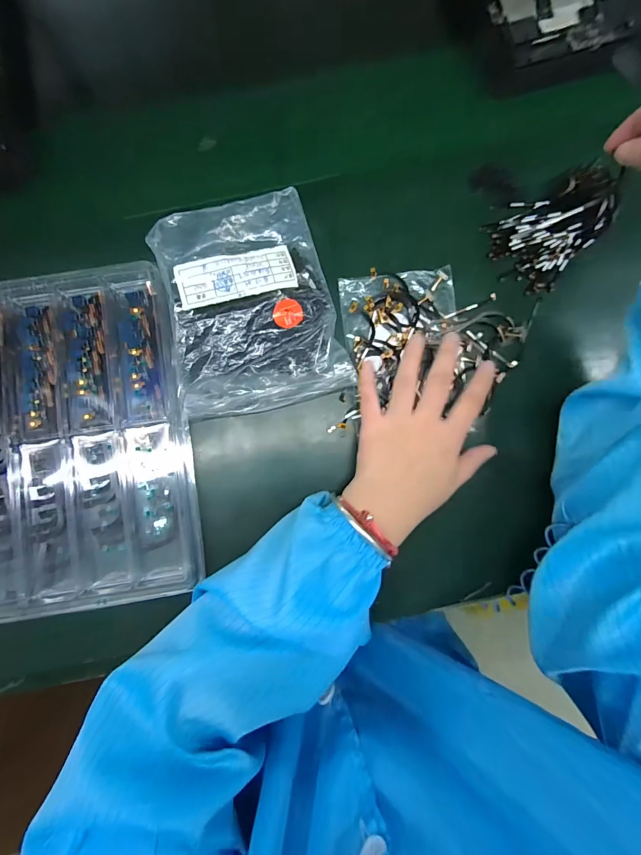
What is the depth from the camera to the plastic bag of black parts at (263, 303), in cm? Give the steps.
Edges: (225, 203), (274, 408)
Physical size across the line of sight ≈ 17.8 cm
Size in the image = √((274 − 225)² + (408 − 203)²) = 211 px
Focal length ≈ 360 px
Depth = focal length × physical size ÷ size in the image = 360 × 17.8 ÷ 211 = 30.4 cm
